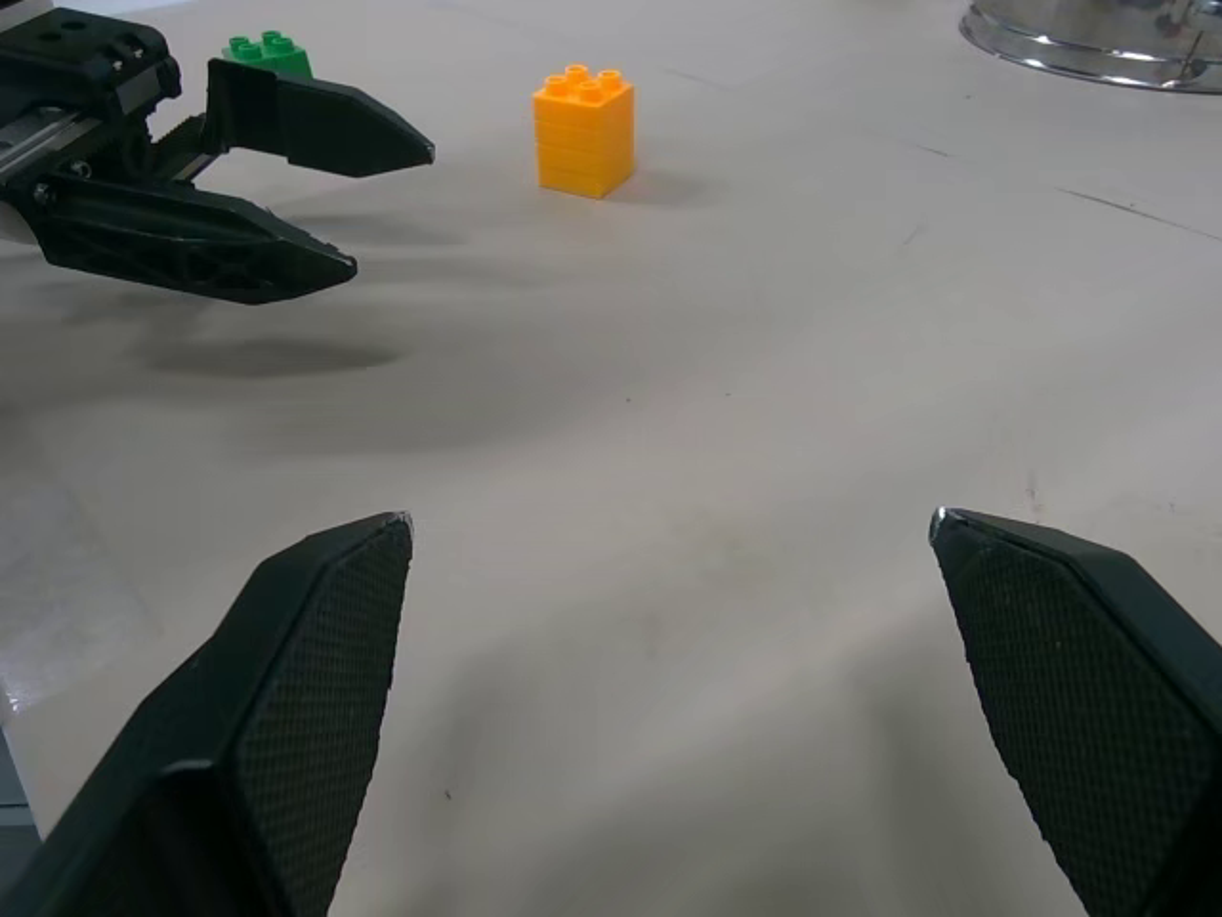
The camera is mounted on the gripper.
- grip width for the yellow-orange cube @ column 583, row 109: 1.5 in
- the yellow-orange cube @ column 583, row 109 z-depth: 10.9 in
